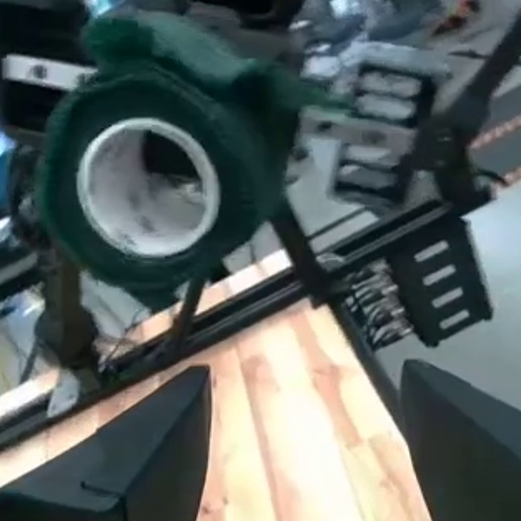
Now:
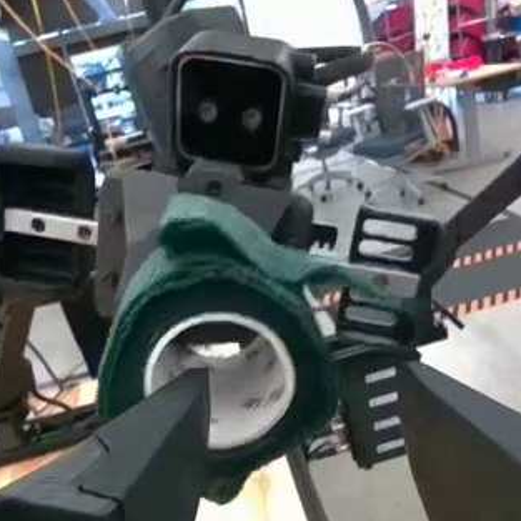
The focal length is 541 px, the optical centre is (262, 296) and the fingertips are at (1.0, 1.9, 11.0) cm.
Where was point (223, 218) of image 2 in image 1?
[165, 24]
